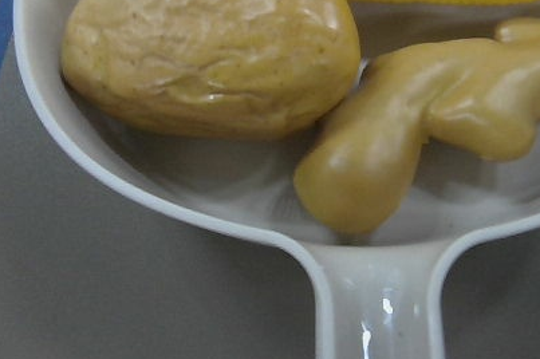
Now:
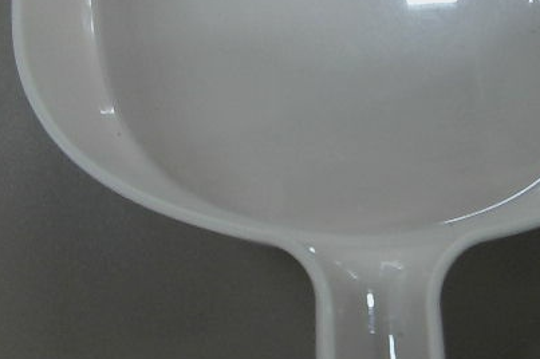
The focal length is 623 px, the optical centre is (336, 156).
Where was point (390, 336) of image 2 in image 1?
moved
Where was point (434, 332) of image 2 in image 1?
moved
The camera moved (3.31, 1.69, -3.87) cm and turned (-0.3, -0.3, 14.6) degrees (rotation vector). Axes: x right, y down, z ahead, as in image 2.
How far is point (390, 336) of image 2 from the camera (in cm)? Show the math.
Same point in image 1: it moved, so can't triangulate
Depth by eye ≈ 15.7 cm
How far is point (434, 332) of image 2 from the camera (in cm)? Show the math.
Same point in image 1: it moved, so can't triangulate
Depth by eye ≈ 15.7 cm
